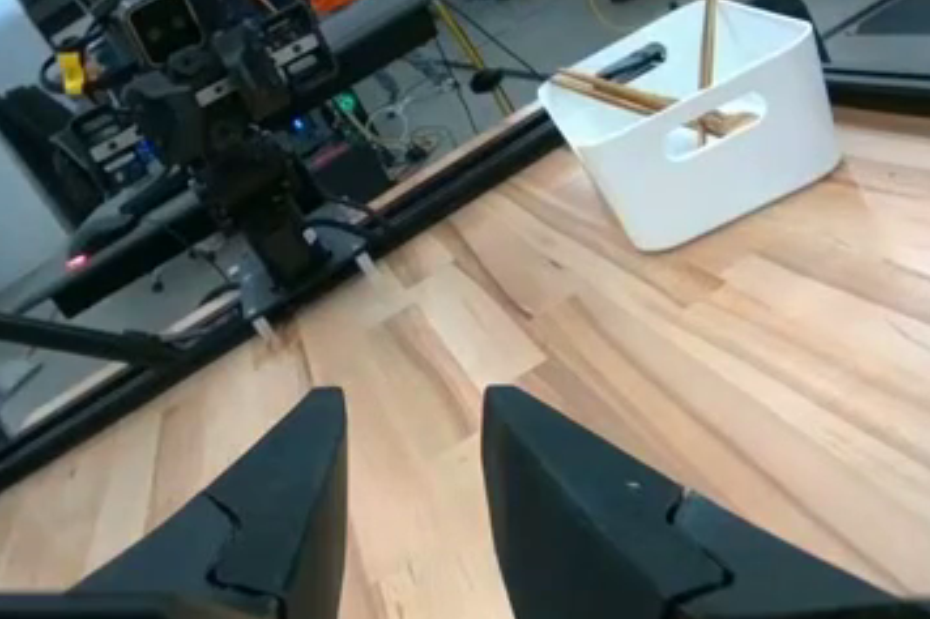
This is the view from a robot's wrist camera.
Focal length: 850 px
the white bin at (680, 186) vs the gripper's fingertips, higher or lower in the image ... Higher.
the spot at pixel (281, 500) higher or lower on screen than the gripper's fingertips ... Lower.
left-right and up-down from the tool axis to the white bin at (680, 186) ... Right: 7 inches; down: 3 inches.
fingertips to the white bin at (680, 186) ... 16 inches.
